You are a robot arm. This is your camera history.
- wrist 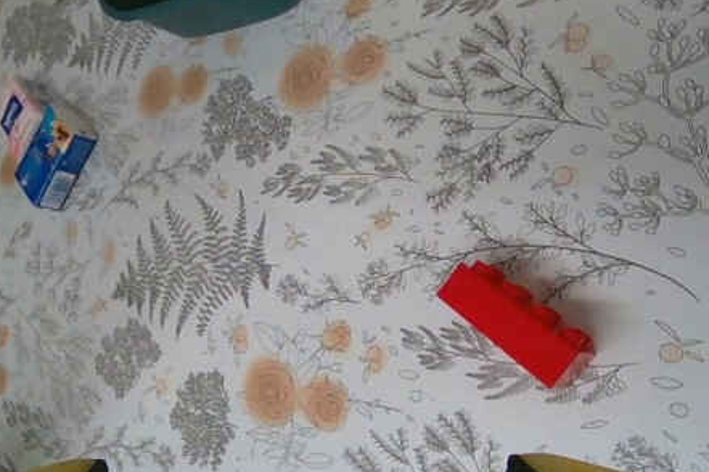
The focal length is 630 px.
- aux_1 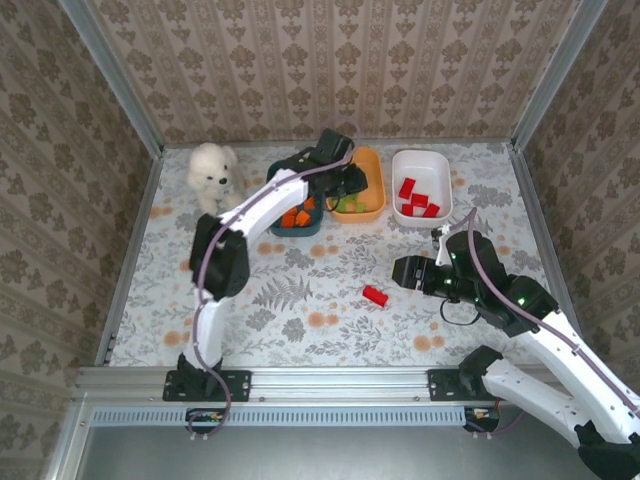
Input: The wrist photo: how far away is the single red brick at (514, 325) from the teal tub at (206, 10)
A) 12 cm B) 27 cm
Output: B)
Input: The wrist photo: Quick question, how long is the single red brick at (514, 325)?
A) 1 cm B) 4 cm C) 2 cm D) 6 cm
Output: D)
